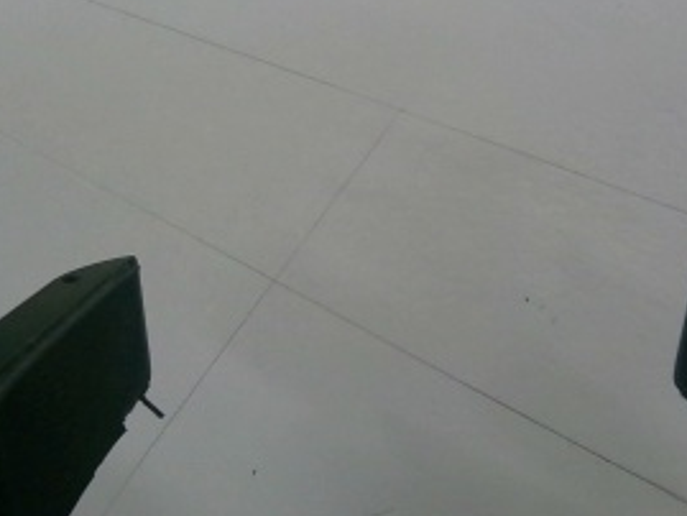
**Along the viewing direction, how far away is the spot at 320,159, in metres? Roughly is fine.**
Its depth is about 0.23 m.

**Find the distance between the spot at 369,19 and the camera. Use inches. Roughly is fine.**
Maybe 11 in.

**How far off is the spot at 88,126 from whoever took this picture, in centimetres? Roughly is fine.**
I'd say 26 cm.

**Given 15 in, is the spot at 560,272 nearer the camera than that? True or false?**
true

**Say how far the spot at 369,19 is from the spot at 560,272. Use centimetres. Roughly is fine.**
About 16 cm, straight-line.

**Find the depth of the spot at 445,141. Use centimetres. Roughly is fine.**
It's about 23 cm away.

